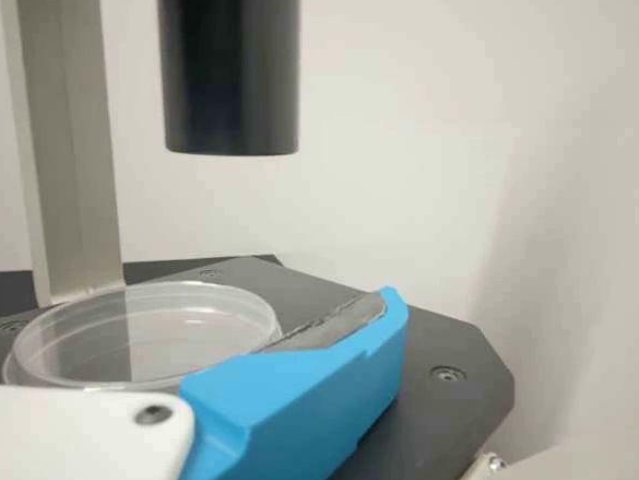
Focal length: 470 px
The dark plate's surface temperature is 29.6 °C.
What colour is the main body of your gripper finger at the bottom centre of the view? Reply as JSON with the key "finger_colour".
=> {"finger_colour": "blue"}
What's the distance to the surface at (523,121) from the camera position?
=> approximately 32.2 centimetres
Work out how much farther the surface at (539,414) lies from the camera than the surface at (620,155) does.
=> approximately 4.4 centimetres
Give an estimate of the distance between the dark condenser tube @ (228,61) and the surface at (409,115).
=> approximately 25.9 centimetres
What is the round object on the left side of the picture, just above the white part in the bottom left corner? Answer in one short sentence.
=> It is a clear, shallow dish that looks like a petri dish.
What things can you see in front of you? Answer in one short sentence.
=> I can see a clear round dish, a black cylinder, a metal post, a dark plate with screws, and a blue gripper finger with a grey pad.
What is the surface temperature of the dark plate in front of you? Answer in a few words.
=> 29.6 °C
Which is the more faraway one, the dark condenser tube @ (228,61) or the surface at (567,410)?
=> the surface at (567,410)
